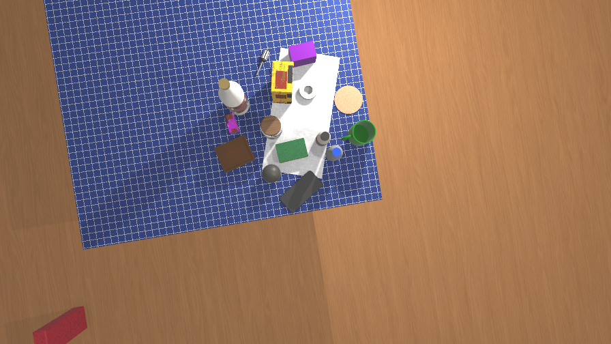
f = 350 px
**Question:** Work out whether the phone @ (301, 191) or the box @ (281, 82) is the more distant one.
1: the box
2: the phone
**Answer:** 2: the phone

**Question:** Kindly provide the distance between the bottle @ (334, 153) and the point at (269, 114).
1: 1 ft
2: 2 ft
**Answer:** 1: 1 ft

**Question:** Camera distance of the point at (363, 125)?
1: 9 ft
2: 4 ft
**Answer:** 2: 4 ft

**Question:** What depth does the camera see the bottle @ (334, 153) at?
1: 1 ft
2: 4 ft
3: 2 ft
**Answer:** 2: 4 ft

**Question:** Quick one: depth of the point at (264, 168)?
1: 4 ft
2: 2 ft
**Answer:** 1: 4 ft

